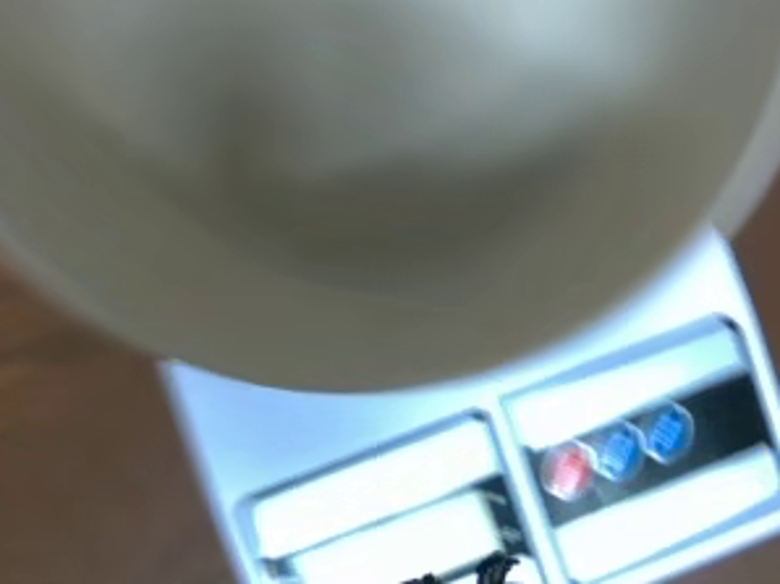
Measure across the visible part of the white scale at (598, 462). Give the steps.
True span: about 15.2 cm
Edge pixels: (225, 539), (769, 356)
Apparent span = sqrt((769 - 225)^2 + (539 - 356)^2) = 574 px
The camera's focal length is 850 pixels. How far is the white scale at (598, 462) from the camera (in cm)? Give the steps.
Depth = focal length * true span / apparent span = 850 * 15.2 / 574 = 22.5 cm
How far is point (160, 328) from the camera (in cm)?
14.0
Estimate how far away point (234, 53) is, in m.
0.210
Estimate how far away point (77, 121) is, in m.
0.181
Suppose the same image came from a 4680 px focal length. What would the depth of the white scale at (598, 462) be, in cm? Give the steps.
Depth = focal length * true span / apparent span = 4680 * 15.2 / 574 = 123.9 cm
